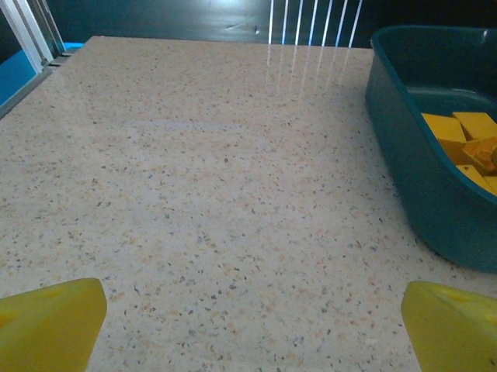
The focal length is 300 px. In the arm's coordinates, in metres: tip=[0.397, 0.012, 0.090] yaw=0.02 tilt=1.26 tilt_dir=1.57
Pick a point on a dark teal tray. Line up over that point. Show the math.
Dark teal tray: at (419, 178)
Going straight down, the gripper lands at: (246, 366)
Gap right in the picture ≈ 0.105 m
Gap up in the picture ≈ 0.094 m
Picture right, in the arm's axes = (cos(yaw), sin(yaw)) = (cos(0.02), sin(0.02)) = (1.000, 0.020)
Picture up, in the arm's axes = (-sin(yaw), cos(yaw)) = (-0.020, 1.000)
Move = gap right × picture right + gap up × picture up = 0.105 × (1.000, 0.020) + 0.094 × (-0.020, 1.000) = (0.103, 0.096) m
Goal = tip + move = (0.397, 0.012) + (0.103, 0.096) = (0.500, 0.108) m
Distance to move = √(0.103² + 0.096²) = 0.141 m
Lined up to begin with (within 0.02 m)? 0.141 ≥ 0.02, so no
